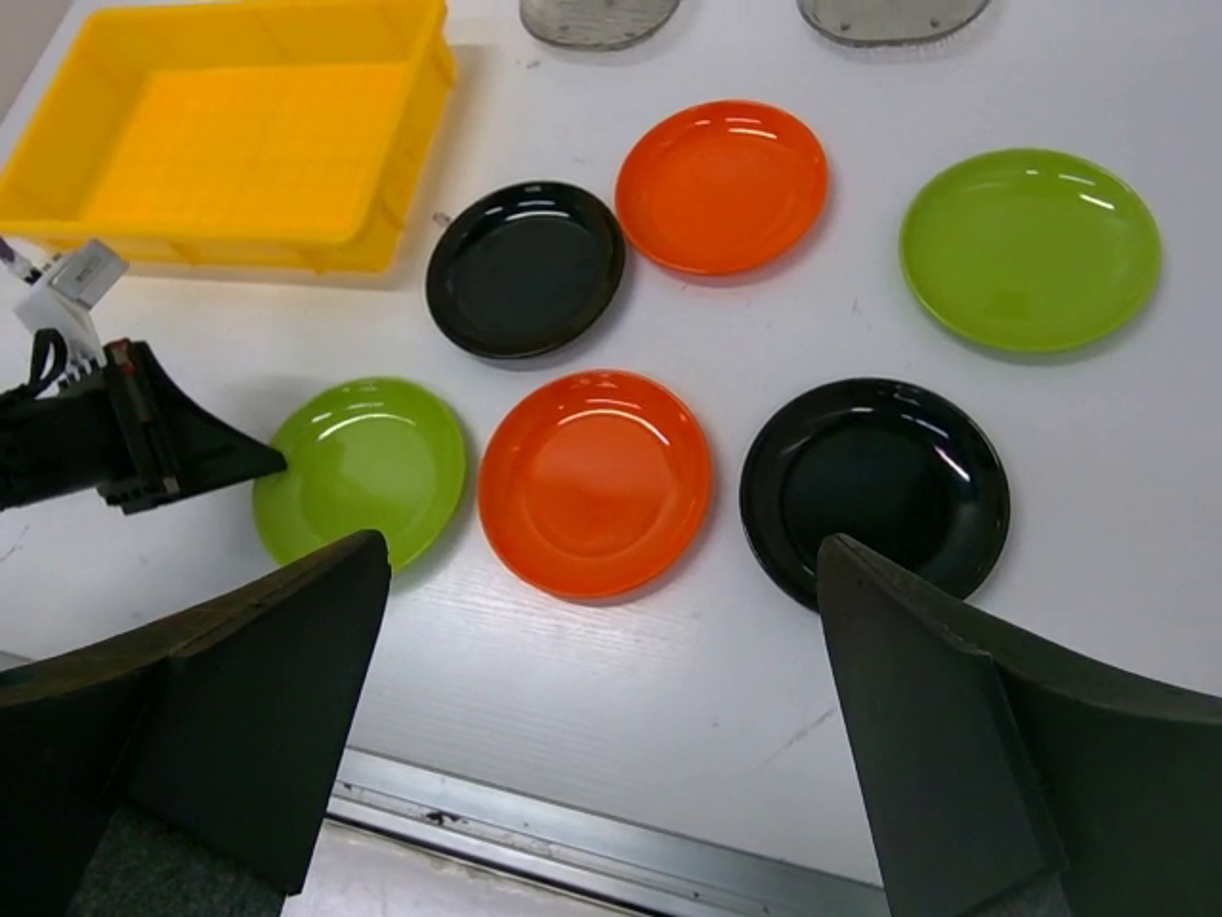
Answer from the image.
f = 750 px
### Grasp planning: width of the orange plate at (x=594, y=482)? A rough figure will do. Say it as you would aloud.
Fifteen centimetres.

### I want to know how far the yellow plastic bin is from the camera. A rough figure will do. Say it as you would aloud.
Fifty-seven centimetres.

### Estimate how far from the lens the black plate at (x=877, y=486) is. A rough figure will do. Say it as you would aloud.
Forty-four centimetres.

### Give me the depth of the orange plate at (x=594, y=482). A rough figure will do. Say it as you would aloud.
Forty-nine centimetres.

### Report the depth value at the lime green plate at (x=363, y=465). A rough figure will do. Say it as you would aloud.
Fifty-two centimetres.

